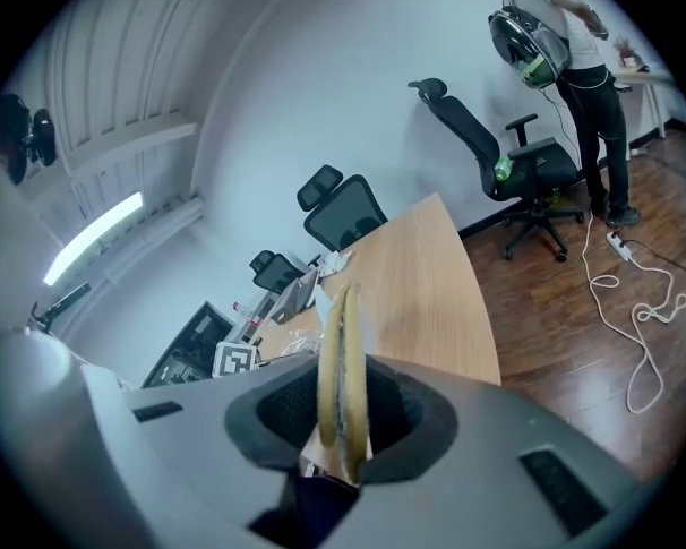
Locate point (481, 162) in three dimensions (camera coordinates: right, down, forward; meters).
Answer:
(0.845, -0.681, 0.758)

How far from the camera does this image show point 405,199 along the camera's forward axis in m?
1.34

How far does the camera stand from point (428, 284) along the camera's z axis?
0.31 m

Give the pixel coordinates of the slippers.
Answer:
[340, 350]

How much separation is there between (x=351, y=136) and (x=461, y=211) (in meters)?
1.09

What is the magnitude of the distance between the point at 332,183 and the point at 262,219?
1287 mm

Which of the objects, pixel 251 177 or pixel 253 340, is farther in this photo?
pixel 251 177

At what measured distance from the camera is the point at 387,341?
288 millimetres

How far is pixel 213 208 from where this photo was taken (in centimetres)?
208.1

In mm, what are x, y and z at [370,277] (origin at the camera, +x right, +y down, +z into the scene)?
(81, 10, 497)

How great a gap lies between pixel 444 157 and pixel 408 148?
285 millimetres

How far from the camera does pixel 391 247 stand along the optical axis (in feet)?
1.78

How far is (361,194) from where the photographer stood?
1.07m

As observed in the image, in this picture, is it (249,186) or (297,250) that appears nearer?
(249,186)

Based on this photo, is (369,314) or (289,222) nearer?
(369,314)

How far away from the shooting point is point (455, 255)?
0.31 metres

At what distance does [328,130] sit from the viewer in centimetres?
113.7

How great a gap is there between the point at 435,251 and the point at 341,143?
1.33 meters
